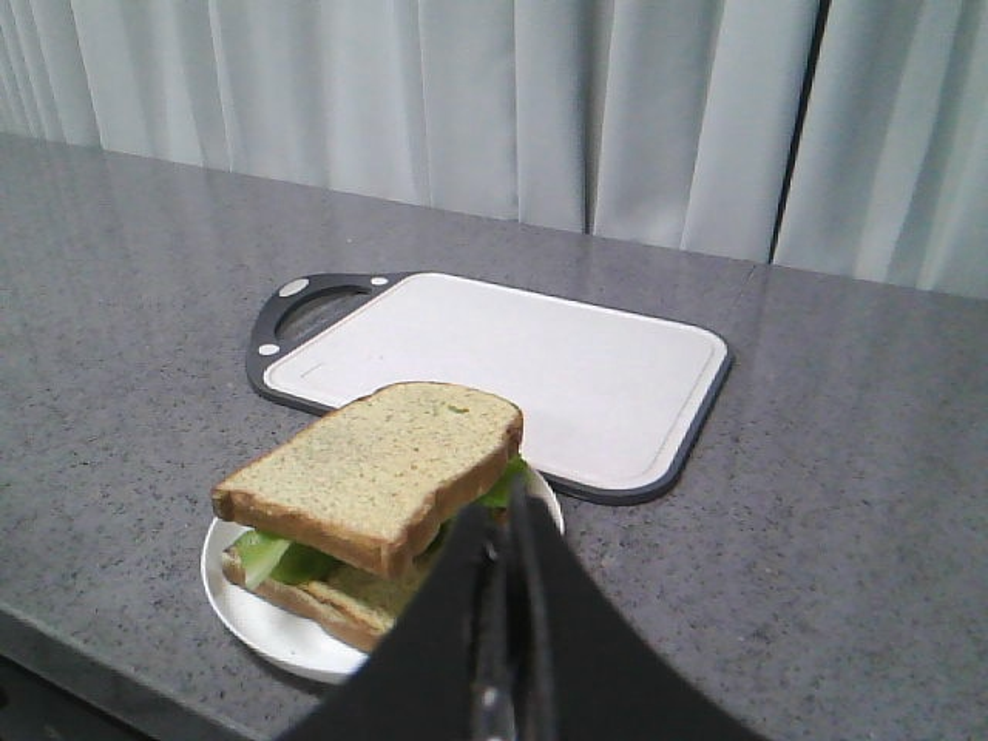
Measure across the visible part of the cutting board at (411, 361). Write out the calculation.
Actual size: about 35.2 cm
Endpoints: (255, 327), (699, 425)
Size in the image = sqrt((699 - 255)^2 + (425 - 327)^2) = 455 px
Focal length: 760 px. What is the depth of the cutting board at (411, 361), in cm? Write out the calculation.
Depth = focal length * actual size / size in the image = 760 * 35.2 / 455 = 58.8 cm
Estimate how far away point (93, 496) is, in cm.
45.1
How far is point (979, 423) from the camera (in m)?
0.521
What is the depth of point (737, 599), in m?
0.382
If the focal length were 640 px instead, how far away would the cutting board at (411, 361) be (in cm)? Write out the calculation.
Depth = focal length * actual size / size in the image = 640 * 35.2 / 455 = 49.5 cm
